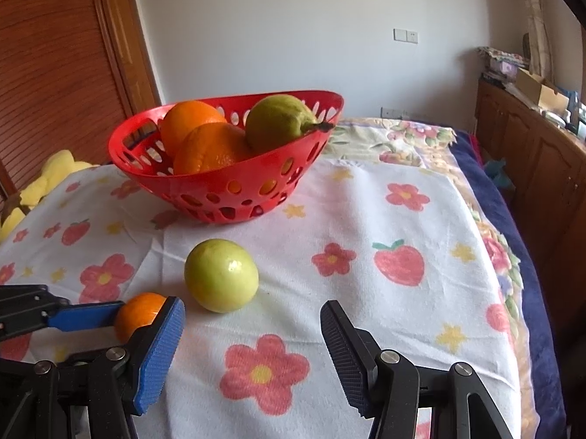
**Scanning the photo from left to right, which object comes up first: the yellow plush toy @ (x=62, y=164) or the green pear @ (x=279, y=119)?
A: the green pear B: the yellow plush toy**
B

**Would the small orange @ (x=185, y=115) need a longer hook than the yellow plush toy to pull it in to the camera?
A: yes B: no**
B

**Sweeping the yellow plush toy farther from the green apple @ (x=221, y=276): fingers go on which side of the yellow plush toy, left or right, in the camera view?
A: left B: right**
B

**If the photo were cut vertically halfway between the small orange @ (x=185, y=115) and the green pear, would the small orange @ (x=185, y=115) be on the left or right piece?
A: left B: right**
A

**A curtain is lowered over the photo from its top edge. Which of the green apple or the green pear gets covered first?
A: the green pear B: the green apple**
A

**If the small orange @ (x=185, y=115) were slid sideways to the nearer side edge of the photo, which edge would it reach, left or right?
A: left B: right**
A

